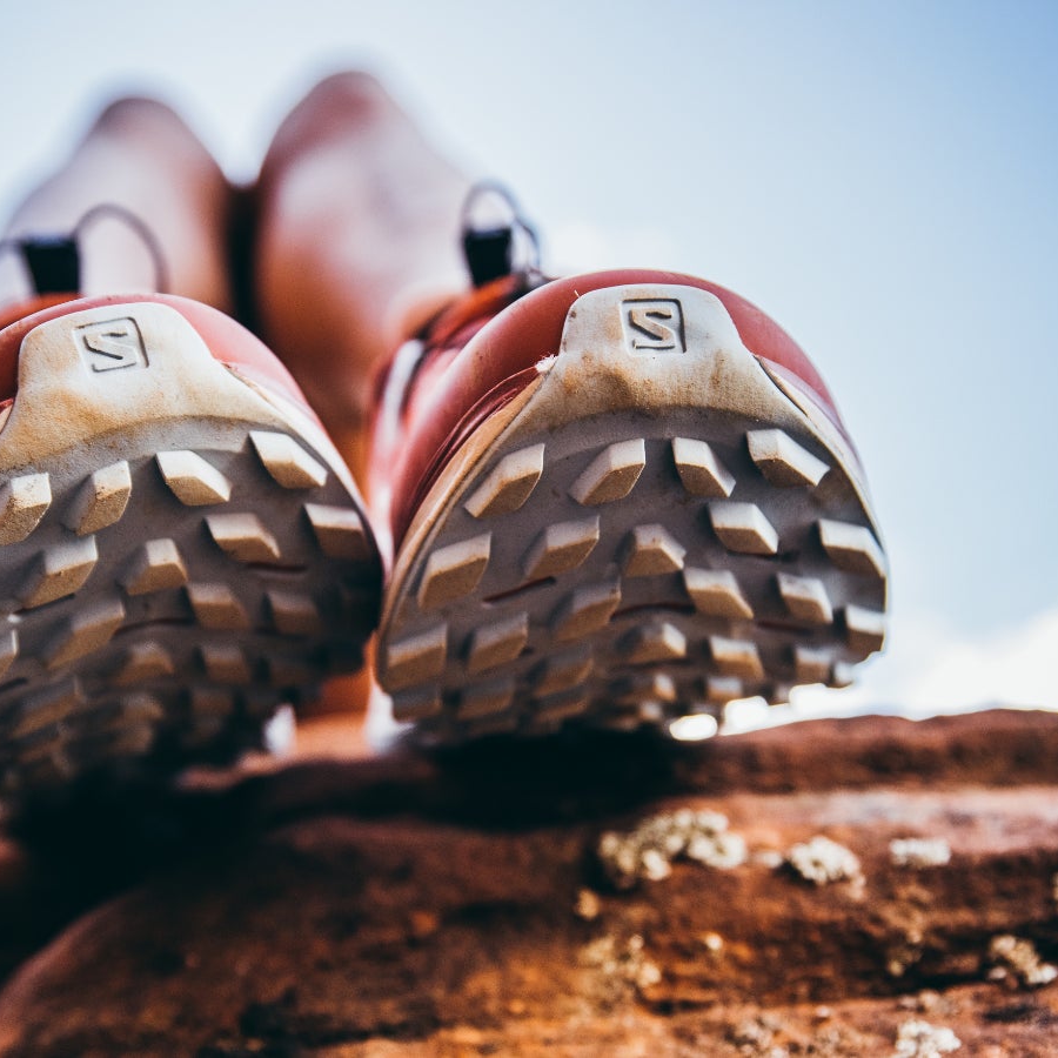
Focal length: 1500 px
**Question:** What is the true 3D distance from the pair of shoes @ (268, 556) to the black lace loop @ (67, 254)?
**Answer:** 11.7 cm.

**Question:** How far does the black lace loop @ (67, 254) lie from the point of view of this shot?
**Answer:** 38.9 cm.

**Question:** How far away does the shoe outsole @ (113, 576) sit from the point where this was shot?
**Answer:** 31.8 cm.

